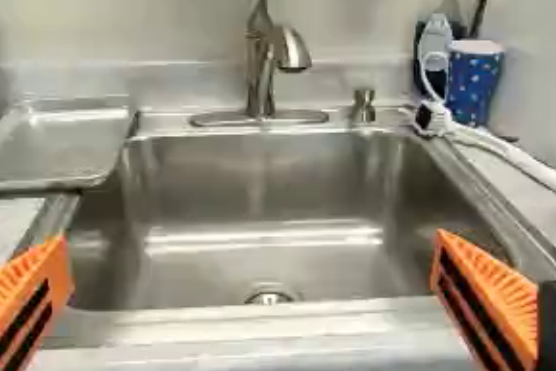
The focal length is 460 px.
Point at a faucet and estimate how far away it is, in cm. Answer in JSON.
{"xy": [278, 54], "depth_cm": 61.5}
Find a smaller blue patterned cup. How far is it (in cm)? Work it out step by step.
Pixel: (474, 72)
Opposite edges: (449, 80), (497, 85)
Size in pixels = √((497 - 449)² + (85 - 80)²) = 48 px
Real size ≈ 7.8 cm
Depth = focal length × real size / size in pixels = 460 × 7.8 / 48 = 74.8 cm
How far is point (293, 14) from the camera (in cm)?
89.5
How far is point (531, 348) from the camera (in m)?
0.117
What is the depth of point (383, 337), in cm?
42.9
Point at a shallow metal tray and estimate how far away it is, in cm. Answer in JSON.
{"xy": [50, 145], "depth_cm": 75.0}
